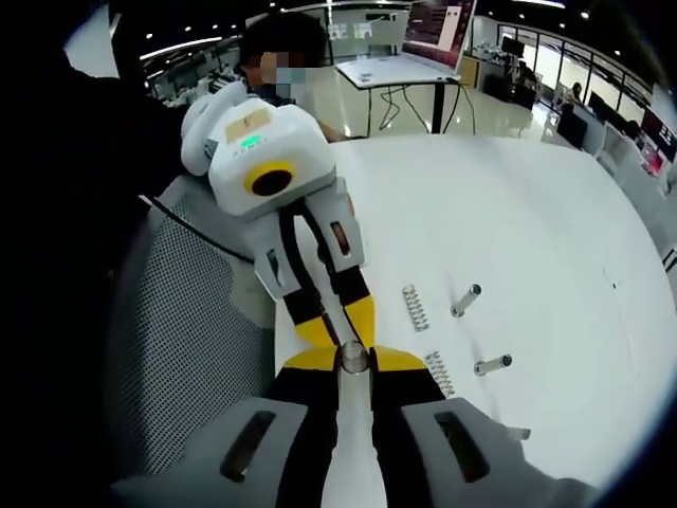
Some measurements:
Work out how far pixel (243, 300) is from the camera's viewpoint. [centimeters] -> 25.3
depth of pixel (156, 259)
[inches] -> 6.2
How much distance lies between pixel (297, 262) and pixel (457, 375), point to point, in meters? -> 0.195
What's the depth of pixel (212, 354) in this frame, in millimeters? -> 186
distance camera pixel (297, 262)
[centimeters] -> 16.4
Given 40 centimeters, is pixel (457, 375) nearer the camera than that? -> yes
